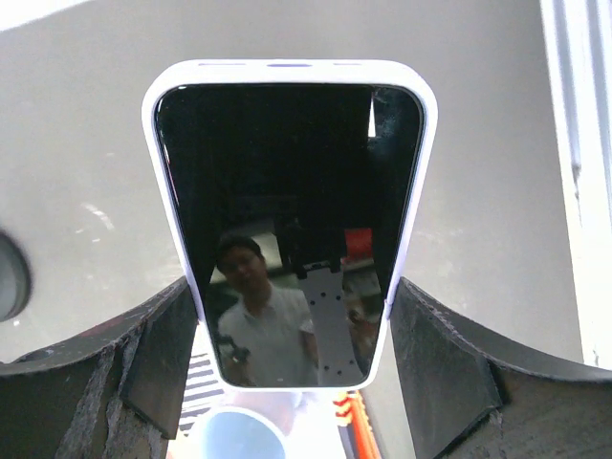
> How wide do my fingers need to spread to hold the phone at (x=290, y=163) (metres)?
About 0.075 m.
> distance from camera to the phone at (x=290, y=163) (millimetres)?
About 103 mm from the camera.
